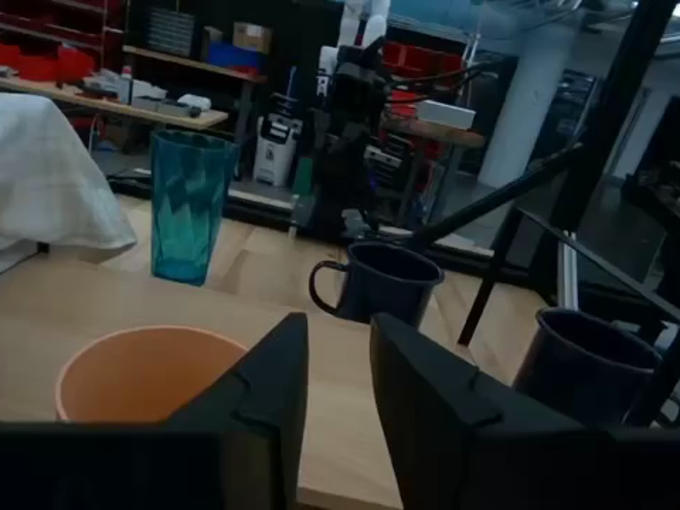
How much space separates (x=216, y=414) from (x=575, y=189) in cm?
80.4

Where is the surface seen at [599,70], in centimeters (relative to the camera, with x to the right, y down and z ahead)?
(256.0, -182.9, 472.4)

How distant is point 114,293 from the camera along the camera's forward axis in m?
0.378

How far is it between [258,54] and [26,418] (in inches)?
186.17

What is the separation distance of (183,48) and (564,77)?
3768mm

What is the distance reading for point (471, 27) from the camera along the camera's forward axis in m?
4.694

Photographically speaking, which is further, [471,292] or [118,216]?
[471,292]

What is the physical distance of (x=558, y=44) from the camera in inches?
183.61

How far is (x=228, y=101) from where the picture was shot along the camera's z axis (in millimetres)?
4554

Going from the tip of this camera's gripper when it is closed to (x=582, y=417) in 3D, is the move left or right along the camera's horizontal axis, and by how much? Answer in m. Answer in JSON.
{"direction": "right", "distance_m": 0.205}

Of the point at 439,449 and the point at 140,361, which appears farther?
the point at 140,361

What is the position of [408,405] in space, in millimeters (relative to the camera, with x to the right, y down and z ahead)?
(12, 26, 80)

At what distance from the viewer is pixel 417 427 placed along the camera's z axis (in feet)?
0.253

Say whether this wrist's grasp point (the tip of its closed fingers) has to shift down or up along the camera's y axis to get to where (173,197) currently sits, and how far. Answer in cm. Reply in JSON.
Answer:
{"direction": "up", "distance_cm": 8.0}

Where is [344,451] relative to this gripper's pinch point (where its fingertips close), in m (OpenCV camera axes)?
(0.001, 0.101, 0.172)

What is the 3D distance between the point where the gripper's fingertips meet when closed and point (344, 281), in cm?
37.7

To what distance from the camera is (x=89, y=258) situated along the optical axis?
46.4 centimetres

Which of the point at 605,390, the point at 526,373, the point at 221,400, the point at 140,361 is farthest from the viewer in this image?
the point at 526,373

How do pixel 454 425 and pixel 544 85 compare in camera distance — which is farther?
pixel 544 85

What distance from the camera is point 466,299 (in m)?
0.697

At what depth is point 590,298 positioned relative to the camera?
2.676 feet

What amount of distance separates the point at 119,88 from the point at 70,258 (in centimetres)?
224.6

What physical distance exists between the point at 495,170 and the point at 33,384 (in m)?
5.143

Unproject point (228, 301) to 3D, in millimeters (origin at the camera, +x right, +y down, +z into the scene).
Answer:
(-103, 43, 417)

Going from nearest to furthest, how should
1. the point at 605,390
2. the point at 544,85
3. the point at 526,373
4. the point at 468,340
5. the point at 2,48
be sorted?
the point at 605,390, the point at 526,373, the point at 468,340, the point at 2,48, the point at 544,85

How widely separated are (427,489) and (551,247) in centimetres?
80.5

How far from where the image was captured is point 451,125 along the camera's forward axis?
2584mm
